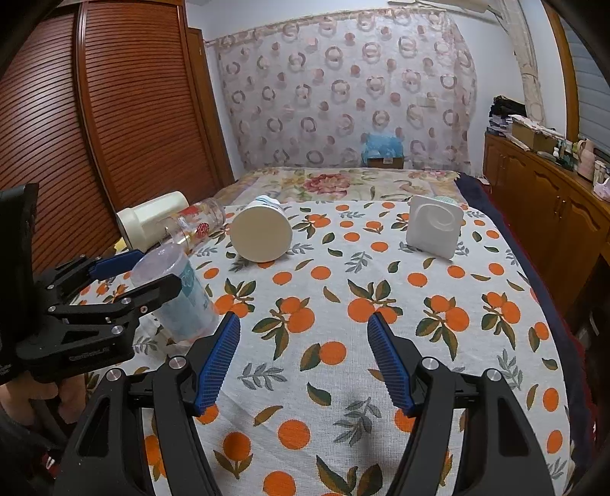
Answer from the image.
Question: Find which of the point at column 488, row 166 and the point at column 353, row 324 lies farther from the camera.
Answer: The point at column 488, row 166.

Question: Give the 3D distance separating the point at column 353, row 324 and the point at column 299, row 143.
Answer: About 7.0 feet.

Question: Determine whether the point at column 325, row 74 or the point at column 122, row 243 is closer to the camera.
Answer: The point at column 122, row 243.

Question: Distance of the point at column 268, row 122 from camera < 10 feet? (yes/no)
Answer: Yes.

